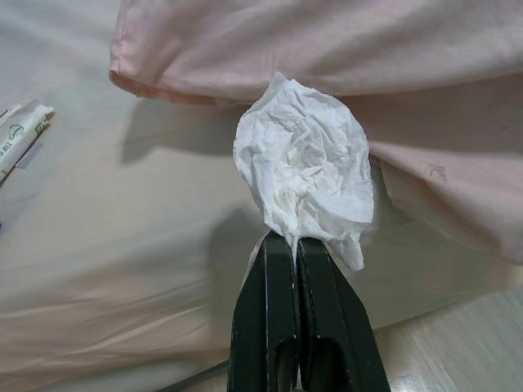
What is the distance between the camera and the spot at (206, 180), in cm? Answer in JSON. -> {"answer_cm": 21.4}
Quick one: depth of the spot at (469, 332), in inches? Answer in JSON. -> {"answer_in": 20.7}
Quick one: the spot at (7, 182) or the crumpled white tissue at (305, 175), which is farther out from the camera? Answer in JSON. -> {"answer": "spot at (7, 182)"}
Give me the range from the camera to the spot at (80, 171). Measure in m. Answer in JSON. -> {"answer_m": 0.231}
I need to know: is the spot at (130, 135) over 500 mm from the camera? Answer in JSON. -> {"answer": false}
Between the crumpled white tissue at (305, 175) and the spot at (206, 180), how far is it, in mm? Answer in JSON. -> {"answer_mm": 114}
